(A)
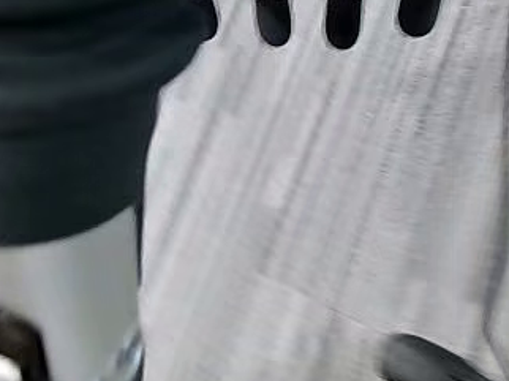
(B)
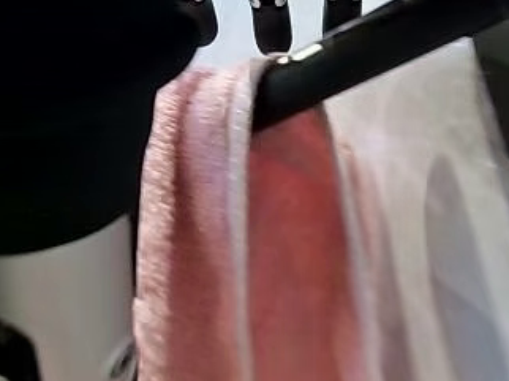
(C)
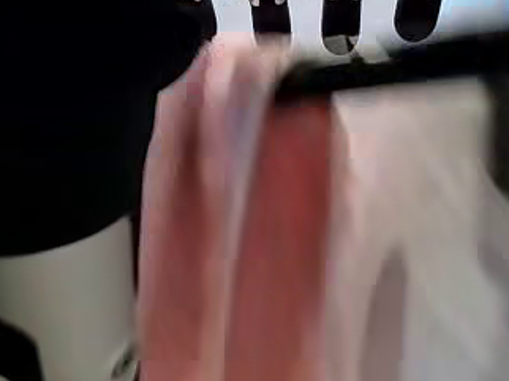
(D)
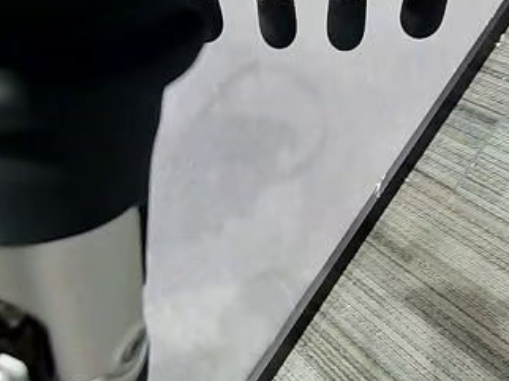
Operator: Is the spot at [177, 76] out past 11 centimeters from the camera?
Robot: No
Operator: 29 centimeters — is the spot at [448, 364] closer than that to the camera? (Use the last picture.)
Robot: No
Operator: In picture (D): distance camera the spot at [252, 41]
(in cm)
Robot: 40.6
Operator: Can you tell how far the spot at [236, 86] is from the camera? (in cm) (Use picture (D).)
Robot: 42.0
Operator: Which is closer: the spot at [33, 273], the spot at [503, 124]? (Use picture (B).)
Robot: spot at [33, 273]
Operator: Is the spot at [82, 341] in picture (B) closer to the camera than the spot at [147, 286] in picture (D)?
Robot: Yes
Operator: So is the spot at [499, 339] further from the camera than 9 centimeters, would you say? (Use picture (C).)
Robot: Yes
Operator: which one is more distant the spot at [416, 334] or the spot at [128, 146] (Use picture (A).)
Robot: spot at [416, 334]
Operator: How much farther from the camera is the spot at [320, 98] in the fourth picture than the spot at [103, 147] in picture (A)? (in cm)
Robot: 43.8
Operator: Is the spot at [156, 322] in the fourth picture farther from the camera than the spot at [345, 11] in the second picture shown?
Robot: Yes
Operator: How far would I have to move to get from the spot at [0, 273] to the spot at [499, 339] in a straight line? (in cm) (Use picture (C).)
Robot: 17.5
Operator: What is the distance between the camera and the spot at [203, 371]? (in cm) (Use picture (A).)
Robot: 69.8
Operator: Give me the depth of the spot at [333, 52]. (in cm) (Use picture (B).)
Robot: 12.9
